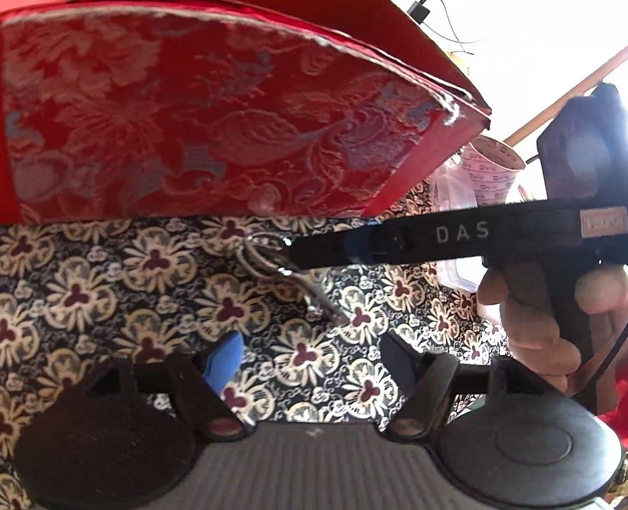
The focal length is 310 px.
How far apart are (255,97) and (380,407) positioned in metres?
0.190

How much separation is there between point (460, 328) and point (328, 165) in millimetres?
189

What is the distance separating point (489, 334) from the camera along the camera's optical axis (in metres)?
0.268

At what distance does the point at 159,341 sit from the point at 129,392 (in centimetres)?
8.0

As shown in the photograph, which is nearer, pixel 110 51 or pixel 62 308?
pixel 110 51

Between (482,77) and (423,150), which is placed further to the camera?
(482,77)

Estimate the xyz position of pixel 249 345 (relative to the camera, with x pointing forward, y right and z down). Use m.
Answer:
(0.162, -0.035, 0.050)

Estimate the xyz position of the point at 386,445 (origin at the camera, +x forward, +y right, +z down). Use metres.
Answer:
(0.054, 0.015, 0.039)

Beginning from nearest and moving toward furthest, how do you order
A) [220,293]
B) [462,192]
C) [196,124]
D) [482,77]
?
[196,124] → [220,293] → [462,192] → [482,77]

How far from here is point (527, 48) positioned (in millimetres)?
700

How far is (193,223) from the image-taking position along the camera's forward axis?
17.4 cm

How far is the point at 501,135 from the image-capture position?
1243mm

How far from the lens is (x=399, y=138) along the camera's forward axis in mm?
155

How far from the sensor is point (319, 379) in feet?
0.569

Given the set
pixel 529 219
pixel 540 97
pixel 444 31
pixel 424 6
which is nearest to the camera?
pixel 529 219

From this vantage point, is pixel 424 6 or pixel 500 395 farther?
pixel 424 6

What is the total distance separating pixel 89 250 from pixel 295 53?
14.1 centimetres

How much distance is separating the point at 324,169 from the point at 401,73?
0.239 ft

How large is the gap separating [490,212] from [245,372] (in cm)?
14.0

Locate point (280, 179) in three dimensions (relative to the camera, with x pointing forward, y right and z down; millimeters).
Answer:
(166, -18, -42)

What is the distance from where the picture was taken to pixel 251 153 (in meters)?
0.141

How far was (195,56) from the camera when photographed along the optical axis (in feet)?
0.269

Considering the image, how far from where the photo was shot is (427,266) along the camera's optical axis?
25.7 centimetres
